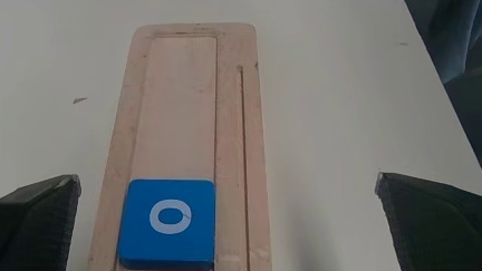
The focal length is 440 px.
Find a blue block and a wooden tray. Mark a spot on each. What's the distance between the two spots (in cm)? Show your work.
Blue block: pixel (167, 225), depth ≈ 14.8 cm
Wooden tray: pixel (188, 124), depth ≈ 18.4 cm
Gap in the image plane ≈ 3.7 cm
Depth gap = 18.4 − 14.8 = 3.6 cm
Distance = √(gap in the image plane² + depth gap²) = √(3.7² + 3.6²) = 5.2 cm
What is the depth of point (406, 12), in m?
0.233
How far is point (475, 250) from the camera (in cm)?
6.9
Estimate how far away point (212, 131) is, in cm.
18.1
